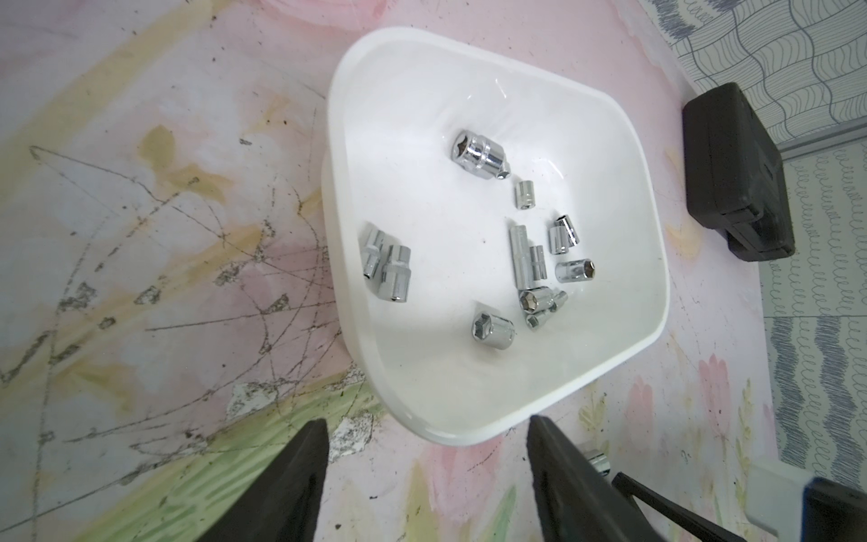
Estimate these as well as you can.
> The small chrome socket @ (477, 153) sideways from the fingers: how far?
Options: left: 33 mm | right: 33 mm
right: 33 mm
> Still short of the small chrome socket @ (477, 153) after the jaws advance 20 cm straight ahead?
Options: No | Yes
No
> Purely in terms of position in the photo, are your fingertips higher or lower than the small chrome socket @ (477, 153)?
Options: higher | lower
lower
